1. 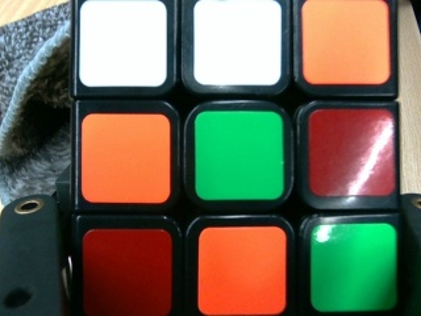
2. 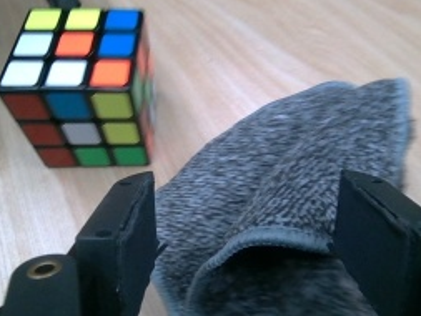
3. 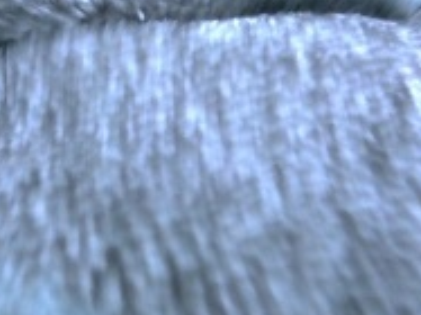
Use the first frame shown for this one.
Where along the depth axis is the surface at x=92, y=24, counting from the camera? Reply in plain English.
I'd say 6.5 cm.
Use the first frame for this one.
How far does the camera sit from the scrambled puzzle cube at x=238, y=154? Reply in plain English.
It's about 6.7 cm away.
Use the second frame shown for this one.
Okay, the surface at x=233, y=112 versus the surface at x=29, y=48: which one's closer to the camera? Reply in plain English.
The surface at x=29, y=48, it seems.
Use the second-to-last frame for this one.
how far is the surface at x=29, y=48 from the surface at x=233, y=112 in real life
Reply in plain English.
The distance is about 11.1 cm.
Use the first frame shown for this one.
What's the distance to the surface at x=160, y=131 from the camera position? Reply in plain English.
Around 6.6 cm.
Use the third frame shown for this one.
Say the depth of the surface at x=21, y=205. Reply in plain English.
About 6.3 cm from the camera.
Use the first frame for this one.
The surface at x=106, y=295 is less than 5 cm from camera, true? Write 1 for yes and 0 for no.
0
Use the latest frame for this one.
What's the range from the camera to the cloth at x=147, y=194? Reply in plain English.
Around 6.4 cm.
